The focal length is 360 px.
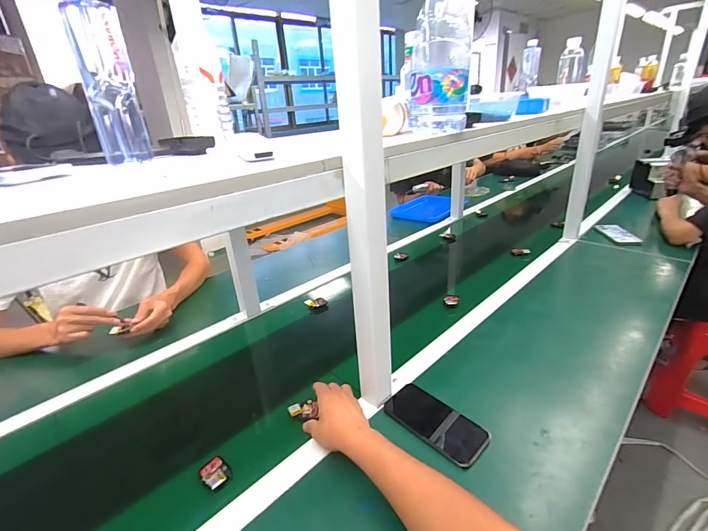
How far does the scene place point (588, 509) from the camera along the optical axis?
439 mm

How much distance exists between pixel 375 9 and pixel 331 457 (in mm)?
573

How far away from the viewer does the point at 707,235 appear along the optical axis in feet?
3.328

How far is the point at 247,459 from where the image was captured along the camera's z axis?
539 mm

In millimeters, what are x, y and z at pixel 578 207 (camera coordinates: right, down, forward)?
(684, -176, 1090)

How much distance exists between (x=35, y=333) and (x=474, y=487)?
0.930m

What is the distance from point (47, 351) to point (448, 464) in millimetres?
912

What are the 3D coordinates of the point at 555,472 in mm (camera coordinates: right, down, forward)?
(277, 285, 497)

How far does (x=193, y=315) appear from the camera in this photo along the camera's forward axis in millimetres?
978

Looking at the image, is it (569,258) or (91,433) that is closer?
(91,433)

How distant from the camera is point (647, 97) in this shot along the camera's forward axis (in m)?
1.535

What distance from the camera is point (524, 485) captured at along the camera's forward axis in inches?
19.32

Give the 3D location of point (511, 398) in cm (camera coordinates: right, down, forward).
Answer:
(26.8, 22.6, 61.4)

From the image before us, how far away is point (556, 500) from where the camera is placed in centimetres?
46.3

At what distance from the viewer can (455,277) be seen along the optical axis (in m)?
1.514

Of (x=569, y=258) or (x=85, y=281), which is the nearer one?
(x=85, y=281)

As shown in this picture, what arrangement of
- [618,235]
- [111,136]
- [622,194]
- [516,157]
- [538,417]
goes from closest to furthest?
[111,136] → [538,417] → [618,235] → [622,194] → [516,157]

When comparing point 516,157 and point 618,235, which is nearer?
point 618,235

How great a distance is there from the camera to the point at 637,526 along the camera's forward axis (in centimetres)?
97.2

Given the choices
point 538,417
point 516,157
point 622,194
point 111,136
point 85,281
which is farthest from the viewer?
point 516,157

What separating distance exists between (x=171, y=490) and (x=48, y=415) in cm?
35.2

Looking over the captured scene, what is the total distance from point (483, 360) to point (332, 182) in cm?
47.3

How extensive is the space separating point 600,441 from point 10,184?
2.745 feet
